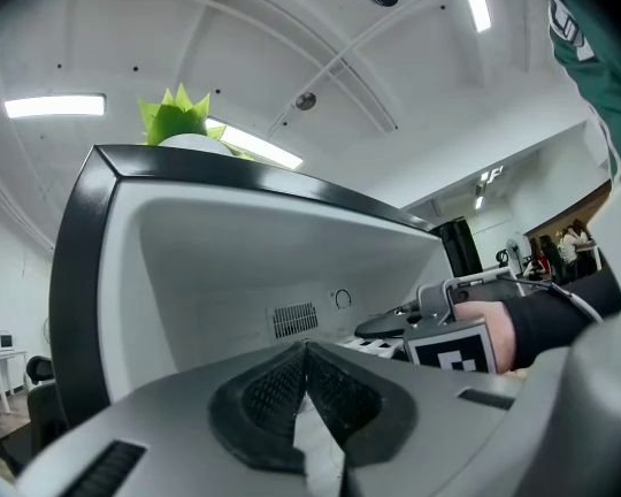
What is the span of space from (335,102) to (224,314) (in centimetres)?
297.1

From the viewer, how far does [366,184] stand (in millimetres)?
2846

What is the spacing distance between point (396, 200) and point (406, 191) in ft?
0.679

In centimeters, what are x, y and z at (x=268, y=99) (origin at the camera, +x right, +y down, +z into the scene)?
(-53.2, -200.7, 189.6)

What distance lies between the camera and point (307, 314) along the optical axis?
11.87 inches

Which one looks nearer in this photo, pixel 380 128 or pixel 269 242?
pixel 269 242

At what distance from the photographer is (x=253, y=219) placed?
0.085 metres

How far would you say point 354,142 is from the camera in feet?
9.515

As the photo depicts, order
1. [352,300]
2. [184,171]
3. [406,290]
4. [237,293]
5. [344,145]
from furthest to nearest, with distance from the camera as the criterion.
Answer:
[344,145]
[352,300]
[406,290]
[237,293]
[184,171]

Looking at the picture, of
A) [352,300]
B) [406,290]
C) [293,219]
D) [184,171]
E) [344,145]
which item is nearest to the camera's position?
[184,171]

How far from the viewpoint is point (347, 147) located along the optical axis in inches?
118.59

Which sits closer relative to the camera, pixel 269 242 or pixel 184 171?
pixel 184 171

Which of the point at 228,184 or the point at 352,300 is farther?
the point at 352,300

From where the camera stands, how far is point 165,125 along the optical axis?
12.6 centimetres

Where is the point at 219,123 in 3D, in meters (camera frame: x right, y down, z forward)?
(-0.844, -1.197, 1.330)

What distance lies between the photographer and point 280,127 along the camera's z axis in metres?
2.366

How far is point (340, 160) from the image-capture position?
10.388 ft

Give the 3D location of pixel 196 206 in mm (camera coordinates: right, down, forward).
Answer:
(-48, -18, 65)

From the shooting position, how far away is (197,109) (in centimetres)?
13.5

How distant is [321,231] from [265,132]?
9.729ft

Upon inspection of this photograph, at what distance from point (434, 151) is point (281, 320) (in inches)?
117.09

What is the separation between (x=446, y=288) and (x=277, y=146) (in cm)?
210.8

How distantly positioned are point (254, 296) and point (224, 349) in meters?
0.091
